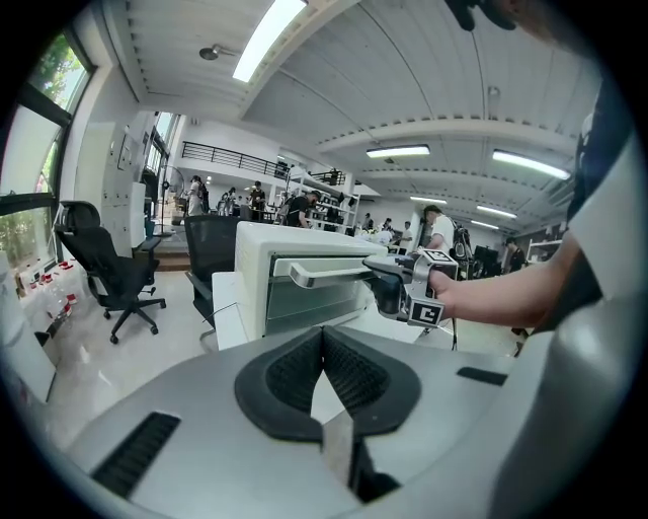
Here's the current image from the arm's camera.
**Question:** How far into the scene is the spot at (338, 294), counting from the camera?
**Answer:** 0.45 m

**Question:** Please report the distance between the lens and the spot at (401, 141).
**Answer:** 2.26 m

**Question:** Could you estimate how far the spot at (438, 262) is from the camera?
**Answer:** 0.25 m

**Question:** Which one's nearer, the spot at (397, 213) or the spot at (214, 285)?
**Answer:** The spot at (214, 285)

